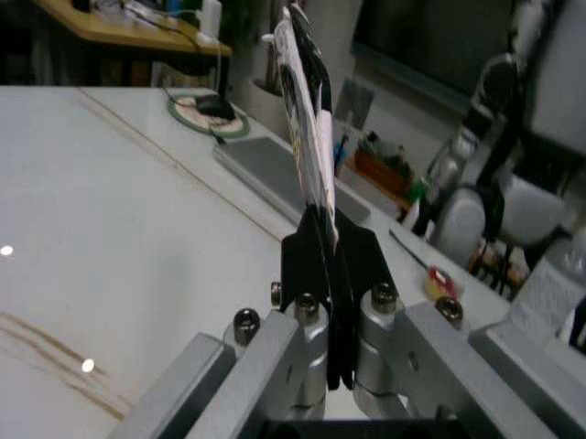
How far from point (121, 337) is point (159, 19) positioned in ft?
4.932

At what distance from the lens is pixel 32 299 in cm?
27.7

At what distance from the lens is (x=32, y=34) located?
1.480 metres

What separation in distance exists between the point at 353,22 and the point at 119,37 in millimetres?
1617

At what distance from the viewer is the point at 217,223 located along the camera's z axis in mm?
431

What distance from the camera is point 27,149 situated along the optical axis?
0.428 meters

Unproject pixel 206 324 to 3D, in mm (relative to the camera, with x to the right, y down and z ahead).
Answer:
(-88, 81, 311)

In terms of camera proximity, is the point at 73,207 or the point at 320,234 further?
the point at 73,207

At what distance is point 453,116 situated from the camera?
1927 mm

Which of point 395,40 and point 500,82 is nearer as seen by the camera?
point 500,82

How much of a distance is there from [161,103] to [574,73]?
2.692 feet

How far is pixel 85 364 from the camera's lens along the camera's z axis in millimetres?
250

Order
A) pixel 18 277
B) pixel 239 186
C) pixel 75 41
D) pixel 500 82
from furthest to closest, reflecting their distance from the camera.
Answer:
pixel 75 41 > pixel 500 82 > pixel 239 186 > pixel 18 277

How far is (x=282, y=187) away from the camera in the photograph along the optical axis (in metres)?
0.522

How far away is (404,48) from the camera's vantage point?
1.891 metres

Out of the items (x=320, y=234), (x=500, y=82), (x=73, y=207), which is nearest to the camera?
(x=320, y=234)

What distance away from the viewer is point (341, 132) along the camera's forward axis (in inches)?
80.94

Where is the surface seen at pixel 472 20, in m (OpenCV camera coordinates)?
(1.040, -0.858, 1.664)

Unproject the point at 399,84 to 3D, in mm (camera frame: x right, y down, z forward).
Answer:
(767, -719, 2061)

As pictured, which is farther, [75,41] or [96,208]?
[75,41]

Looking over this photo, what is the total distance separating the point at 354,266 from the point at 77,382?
0.827 feet

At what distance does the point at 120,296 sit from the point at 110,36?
1.059 meters

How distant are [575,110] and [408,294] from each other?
0.436 m
